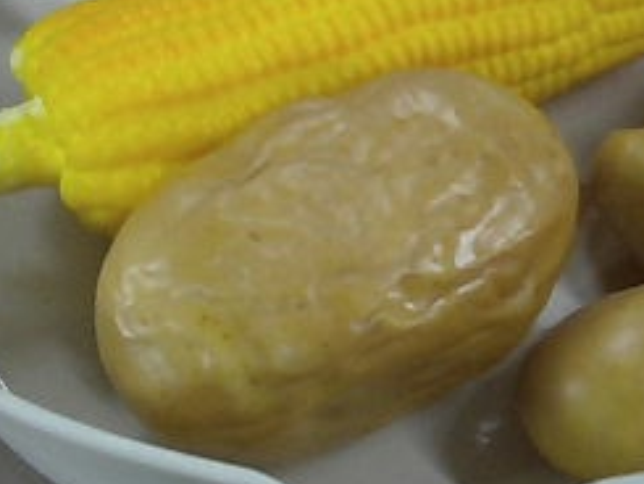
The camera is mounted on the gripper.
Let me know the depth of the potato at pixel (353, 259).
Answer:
20 centimeters
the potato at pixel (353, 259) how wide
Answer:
6 centimeters
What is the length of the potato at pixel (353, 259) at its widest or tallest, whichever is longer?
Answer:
9 centimeters
